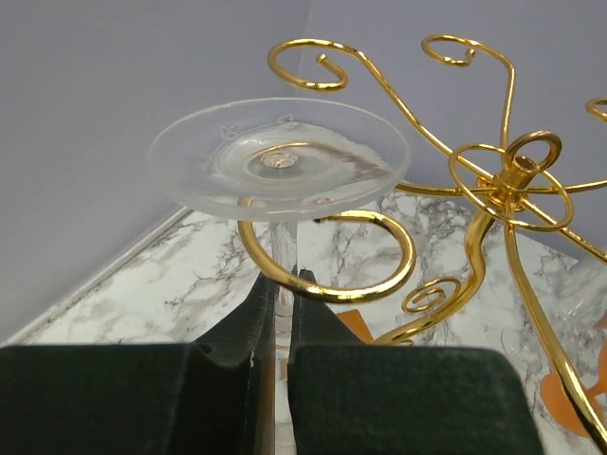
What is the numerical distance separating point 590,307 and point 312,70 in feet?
1.93

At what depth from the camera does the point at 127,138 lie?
41.2 centimetres

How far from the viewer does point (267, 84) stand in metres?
0.64

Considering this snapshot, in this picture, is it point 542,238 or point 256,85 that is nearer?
point 256,85

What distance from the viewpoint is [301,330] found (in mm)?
87

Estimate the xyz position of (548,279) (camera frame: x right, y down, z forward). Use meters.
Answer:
(0.392, 0.076, 0.596)

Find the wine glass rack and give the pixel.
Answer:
(503, 180)

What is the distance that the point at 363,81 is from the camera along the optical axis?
0.68m

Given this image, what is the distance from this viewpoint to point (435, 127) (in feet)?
2.19

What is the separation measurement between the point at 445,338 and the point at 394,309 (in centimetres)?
7.4

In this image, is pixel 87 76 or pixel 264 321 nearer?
pixel 264 321

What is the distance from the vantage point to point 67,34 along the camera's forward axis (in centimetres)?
29.8

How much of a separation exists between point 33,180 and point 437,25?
58.2 cm

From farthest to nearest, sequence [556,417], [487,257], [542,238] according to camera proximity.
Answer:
1. [542,238]
2. [487,257]
3. [556,417]

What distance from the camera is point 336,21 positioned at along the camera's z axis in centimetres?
64.4

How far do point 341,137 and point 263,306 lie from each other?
0.08 metres

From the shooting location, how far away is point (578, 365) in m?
0.49

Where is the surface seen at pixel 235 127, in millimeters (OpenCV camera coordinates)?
(-28, -41, 145)
